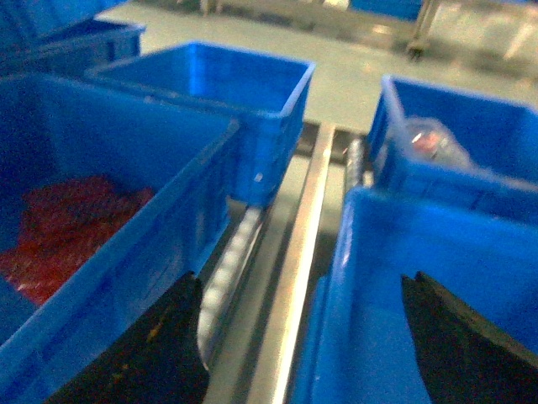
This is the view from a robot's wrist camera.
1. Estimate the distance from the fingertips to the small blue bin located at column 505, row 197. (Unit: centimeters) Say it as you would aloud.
Forty-three centimetres.
